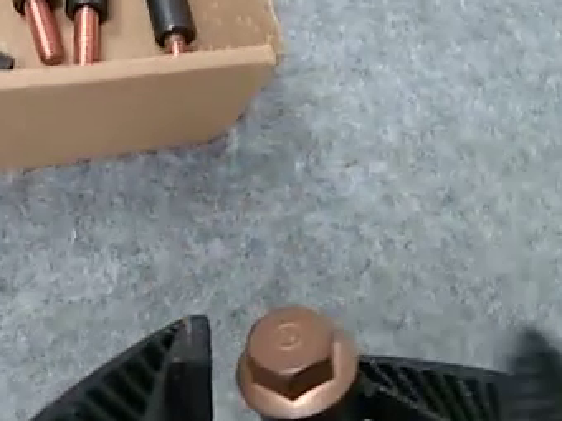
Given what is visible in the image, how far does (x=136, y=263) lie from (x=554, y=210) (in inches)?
8.58

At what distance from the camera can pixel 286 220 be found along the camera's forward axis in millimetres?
333

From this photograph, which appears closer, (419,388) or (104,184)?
(419,388)

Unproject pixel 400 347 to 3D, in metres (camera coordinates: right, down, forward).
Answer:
(0.051, 0.059, 0.326)

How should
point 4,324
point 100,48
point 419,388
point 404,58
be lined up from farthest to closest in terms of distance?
point 404,58
point 100,48
point 4,324
point 419,388

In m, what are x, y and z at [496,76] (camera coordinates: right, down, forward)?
(0.118, -0.073, 0.419)

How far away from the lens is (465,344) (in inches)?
13.29

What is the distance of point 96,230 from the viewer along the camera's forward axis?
0.30 m

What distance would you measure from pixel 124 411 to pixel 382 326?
232 millimetres

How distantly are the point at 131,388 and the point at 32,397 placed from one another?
0.561 ft

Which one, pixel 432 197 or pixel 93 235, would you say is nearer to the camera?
pixel 93 235

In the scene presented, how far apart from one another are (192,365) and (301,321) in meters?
0.03

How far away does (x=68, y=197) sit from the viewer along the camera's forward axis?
0.30 metres

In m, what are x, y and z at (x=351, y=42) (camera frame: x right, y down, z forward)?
(0.037, -0.088, 0.395)

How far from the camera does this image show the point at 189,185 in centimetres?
32.4

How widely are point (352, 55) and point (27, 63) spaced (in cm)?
16.4

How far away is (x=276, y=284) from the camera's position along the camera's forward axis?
0.32m

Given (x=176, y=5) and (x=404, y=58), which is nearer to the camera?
(x=176, y=5)

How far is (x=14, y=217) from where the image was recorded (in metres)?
0.29

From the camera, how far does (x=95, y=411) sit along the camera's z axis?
10.4 cm

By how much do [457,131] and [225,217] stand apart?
0.14m

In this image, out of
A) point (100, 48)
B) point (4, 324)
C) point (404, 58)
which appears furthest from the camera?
point (404, 58)

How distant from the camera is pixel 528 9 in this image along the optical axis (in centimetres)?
45.2
